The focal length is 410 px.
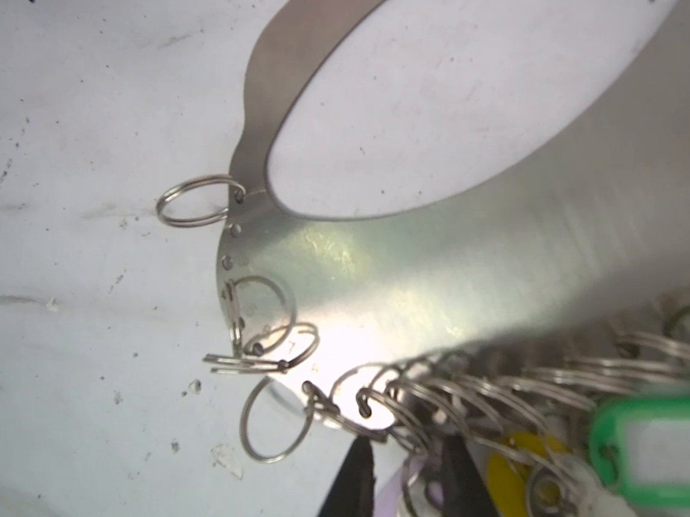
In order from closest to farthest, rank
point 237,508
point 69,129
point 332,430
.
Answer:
point 332,430 → point 237,508 → point 69,129

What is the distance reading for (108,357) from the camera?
16.5cm

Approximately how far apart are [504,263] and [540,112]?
0.035m

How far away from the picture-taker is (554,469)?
0.296ft

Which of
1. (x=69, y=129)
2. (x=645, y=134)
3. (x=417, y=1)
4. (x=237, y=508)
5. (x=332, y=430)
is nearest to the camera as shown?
(x=645, y=134)

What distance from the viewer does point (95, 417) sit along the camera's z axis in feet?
0.563

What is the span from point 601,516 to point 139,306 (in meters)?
0.151

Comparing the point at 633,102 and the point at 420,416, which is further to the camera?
the point at 420,416

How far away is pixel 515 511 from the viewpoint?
9.5 centimetres

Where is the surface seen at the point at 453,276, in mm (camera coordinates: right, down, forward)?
(28, 4, 100)

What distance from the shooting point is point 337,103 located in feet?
0.365

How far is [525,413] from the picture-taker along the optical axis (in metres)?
0.092

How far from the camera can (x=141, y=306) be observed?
155mm

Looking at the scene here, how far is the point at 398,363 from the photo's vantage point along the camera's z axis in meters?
0.110

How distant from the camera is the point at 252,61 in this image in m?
0.123

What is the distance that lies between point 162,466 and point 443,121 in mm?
145

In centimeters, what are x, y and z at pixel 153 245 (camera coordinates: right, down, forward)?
(-6.3, -0.5, 14.9)

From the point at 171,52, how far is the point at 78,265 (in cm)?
8.4

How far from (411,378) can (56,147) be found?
0.156 metres

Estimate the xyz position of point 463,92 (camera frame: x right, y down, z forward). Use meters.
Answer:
(0.030, -0.039, 0.094)

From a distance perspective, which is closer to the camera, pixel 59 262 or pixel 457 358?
pixel 457 358

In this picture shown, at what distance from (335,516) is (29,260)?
0.557ft

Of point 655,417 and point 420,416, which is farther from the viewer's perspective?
point 420,416
